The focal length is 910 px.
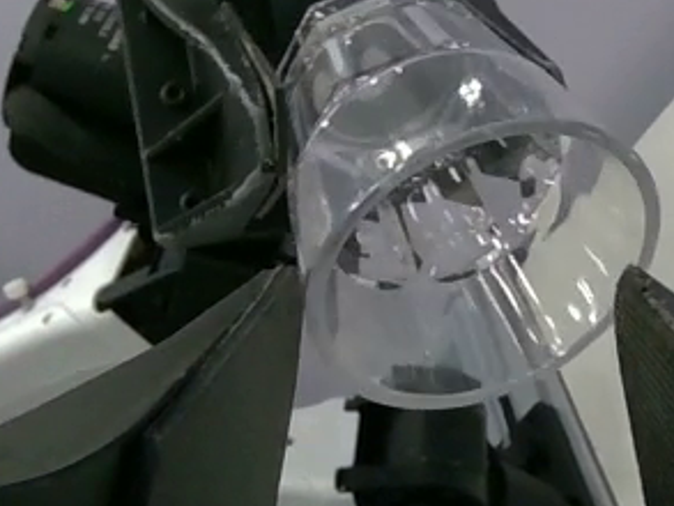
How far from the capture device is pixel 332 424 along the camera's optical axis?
0.499 metres

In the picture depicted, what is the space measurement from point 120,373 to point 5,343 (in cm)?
35.8

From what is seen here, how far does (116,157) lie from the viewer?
13.38 inches

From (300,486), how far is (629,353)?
1.249 feet

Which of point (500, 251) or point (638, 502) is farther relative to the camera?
point (638, 502)

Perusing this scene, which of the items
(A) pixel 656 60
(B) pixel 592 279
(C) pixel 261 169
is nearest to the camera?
(B) pixel 592 279

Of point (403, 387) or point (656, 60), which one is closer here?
point (403, 387)

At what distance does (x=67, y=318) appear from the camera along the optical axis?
416 mm

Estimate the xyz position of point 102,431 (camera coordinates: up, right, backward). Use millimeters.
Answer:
(-16, -21, -86)

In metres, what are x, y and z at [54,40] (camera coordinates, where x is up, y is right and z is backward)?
(0.072, -0.095, -0.315)

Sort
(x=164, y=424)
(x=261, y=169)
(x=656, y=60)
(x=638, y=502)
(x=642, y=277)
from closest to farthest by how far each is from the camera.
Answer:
(x=164, y=424)
(x=642, y=277)
(x=261, y=169)
(x=638, y=502)
(x=656, y=60)

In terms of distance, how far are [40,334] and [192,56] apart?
23.4 cm

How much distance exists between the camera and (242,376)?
114 millimetres

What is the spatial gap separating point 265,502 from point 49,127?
0.239 meters

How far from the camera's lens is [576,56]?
27.12 inches

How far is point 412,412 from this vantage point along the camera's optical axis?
484 millimetres

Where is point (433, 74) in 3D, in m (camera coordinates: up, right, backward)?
(0.030, 0.016, -0.152)

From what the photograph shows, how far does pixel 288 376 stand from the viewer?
14.1 cm

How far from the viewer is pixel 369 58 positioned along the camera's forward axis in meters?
0.165

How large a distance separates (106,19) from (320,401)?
0.868ft

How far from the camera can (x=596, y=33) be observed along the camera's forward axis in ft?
2.230

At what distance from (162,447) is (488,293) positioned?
0.296ft

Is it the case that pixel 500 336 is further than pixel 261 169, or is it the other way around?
pixel 261 169
